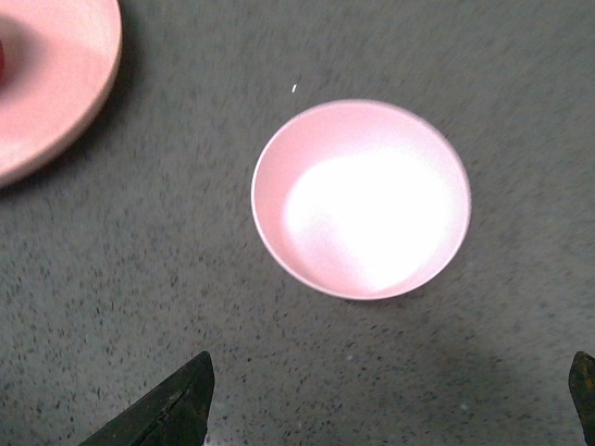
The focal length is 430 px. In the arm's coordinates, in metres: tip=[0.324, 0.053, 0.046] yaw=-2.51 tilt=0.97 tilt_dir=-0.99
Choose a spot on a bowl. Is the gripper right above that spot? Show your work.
Bowl: pixel (362, 199)
Spot straight below the gripper: (338, 425)
Gap right in the image ≈ 0.012 m
Gap up in the image ≈ 0.142 m
Image right, in the arm's axes = (cos(yaw), sin(yaw)) = (cos(-2.51), sin(-2.51)) = (-0.807, -0.590)
Image up, in the arm's axes = (-sin(yaw), cos(yaw)) = (0.590, -0.807)
Move = gap right * image right + gap up * image up = 0.012 * (-0.807, -0.590) + 0.142 * (0.590, -0.807) = (0.074, -0.122) m
Goal = tip + move = (0.324, 0.053) + (0.074, -0.122) = (0.398, -0.069) m
Distance to move = sqrt(0.074^2 + (-0.122)^2) = 0.143 m
Lined up (within 0.02 m)? 0.143 >= 0.02, so no
